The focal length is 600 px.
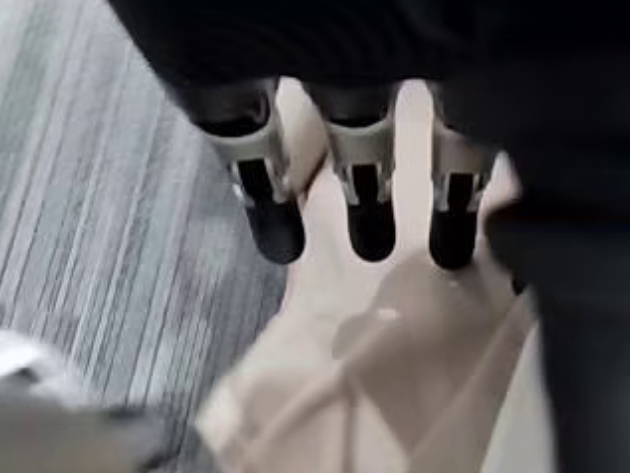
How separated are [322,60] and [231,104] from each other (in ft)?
0.124

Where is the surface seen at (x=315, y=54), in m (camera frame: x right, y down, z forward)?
(0.000, -0.024, 0.083)

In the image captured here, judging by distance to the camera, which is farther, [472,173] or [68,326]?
[68,326]

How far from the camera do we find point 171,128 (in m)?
0.679

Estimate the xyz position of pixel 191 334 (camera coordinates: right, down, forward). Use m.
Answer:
(-0.117, 0.096, 0.592)

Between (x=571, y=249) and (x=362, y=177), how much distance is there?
0.099 m

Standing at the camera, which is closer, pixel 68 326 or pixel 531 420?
pixel 531 420

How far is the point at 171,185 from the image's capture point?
25.70 inches

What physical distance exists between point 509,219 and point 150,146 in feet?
2.082

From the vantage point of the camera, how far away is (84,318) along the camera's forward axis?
1.990 ft

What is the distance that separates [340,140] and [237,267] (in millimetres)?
482

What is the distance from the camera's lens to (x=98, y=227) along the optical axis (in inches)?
25.25

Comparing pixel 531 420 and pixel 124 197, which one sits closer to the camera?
pixel 531 420

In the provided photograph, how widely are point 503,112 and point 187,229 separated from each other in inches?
23.03

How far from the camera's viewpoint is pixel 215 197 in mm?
649

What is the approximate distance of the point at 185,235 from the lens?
63.2cm

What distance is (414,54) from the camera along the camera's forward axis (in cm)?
7.9

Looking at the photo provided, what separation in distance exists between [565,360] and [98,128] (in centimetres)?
67.7

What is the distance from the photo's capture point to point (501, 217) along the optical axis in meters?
0.074

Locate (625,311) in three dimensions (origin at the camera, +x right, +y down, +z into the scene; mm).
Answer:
(34, 8, 61)

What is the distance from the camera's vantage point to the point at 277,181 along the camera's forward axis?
0.149 m
